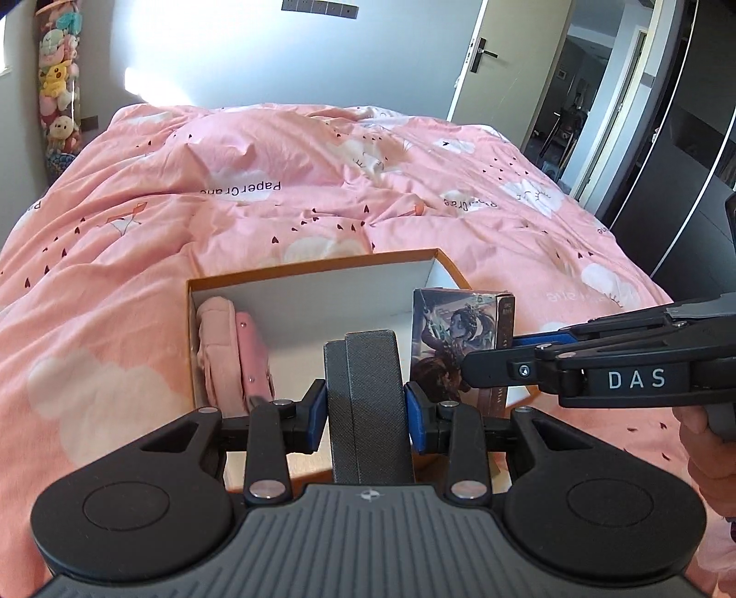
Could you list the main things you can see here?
Bedding, open box, pink pouches, illustrated box, grey case, grippers, plush toys, door
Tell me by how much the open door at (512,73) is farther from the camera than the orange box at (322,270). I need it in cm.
~146.7 centimeters.
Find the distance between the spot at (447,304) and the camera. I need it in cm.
~18.8 centimeters.
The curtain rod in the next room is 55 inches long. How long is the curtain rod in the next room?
The curtain rod is 55 inches long.
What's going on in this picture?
A black gripper holds a dark grey case in front of an open box on a pink bed, while another gripper reaches in from the right beside a small illustrated box.
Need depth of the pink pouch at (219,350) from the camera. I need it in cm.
~29.9 centimeters.
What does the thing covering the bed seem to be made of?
It seems to be made of soft fabric.
